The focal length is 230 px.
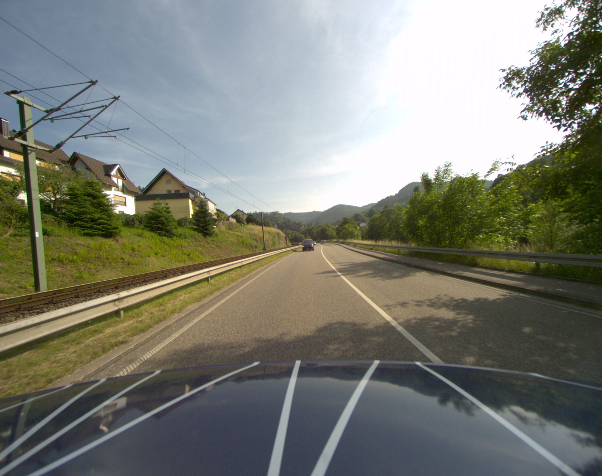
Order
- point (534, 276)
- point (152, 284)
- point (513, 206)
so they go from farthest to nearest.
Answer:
point (513, 206)
point (152, 284)
point (534, 276)

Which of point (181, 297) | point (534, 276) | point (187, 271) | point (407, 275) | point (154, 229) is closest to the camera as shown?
point (181, 297)

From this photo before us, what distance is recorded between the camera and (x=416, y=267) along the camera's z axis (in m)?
12.6

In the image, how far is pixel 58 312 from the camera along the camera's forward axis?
17.7 feet

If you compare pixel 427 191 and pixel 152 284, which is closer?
pixel 152 284

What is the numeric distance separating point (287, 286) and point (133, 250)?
16.3 m

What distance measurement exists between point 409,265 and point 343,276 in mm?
4766

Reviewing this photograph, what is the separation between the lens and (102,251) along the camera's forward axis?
51.7ft

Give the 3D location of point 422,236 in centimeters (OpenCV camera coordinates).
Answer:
(871, -8, 1687)

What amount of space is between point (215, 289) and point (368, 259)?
1448 cm

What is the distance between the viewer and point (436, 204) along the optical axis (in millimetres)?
15570

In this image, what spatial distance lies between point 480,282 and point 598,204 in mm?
3519

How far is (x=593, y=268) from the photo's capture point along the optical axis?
6115 mm

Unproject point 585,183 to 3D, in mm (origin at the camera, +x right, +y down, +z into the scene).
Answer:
(9106, -1747, 7610)

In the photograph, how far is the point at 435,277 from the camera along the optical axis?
9953mm

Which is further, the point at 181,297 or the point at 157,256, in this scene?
the point at 157,256

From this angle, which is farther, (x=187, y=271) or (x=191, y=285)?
(x=187, y=271)

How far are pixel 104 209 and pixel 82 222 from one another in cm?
182

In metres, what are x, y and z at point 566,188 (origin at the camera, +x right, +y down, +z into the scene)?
(7.60, -1.40, 6.79)

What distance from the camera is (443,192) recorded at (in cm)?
1539

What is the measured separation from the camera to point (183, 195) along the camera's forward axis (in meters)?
51.5

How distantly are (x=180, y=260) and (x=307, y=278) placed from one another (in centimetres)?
1592

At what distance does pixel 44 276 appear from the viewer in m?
8.97
